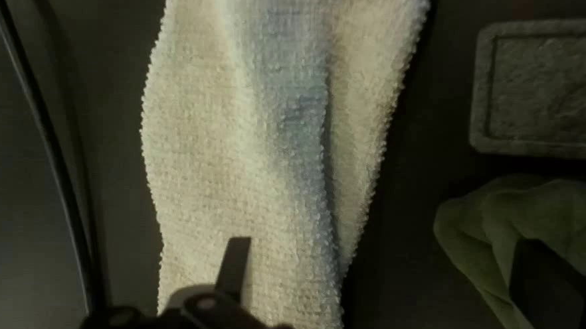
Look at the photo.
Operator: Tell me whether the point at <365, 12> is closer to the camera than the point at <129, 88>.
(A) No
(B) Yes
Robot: B
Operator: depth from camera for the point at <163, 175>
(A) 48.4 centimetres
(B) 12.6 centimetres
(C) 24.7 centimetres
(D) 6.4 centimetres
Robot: C
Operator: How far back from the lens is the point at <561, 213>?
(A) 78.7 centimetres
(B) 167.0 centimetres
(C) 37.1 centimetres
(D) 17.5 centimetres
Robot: D
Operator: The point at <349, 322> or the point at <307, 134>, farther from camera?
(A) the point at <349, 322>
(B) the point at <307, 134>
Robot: A
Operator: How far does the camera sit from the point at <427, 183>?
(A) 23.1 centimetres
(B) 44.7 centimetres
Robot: A
